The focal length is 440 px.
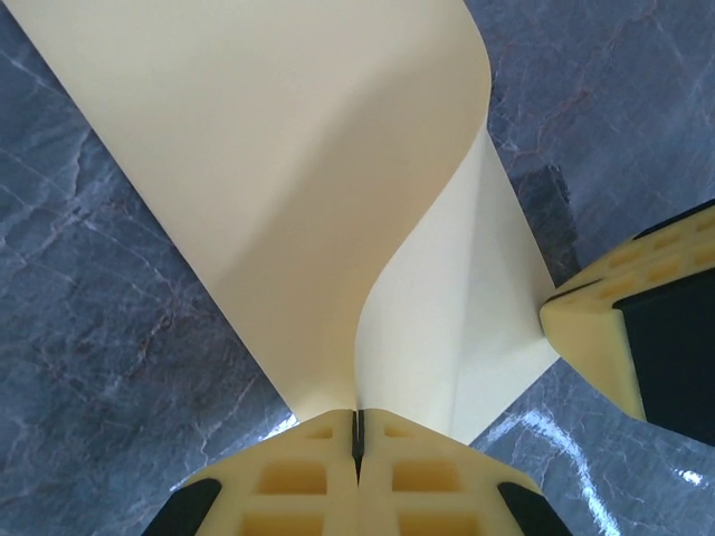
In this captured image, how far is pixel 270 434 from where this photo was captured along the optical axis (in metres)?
0.115

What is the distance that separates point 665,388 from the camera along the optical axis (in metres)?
0.110

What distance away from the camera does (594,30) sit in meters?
0.148

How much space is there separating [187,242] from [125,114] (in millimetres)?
31

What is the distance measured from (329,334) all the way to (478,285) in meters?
0.051

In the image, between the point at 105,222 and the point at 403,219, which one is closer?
the point at 105,222

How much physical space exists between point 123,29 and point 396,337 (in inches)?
3.96

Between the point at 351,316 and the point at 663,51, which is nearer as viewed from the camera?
the point at 351,316

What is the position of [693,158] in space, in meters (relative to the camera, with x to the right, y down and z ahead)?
(0.138, -0.045, 0.176)

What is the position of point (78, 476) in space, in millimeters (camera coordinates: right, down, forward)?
(-62, 47, 98)

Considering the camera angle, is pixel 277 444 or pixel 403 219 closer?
pixel 277 444

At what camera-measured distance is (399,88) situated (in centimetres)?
12.1

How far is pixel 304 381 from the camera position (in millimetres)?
118

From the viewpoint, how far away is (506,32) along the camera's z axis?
0.134 m

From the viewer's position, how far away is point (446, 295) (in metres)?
0.133

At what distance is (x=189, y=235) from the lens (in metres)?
0.103

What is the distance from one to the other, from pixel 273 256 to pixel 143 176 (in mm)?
35
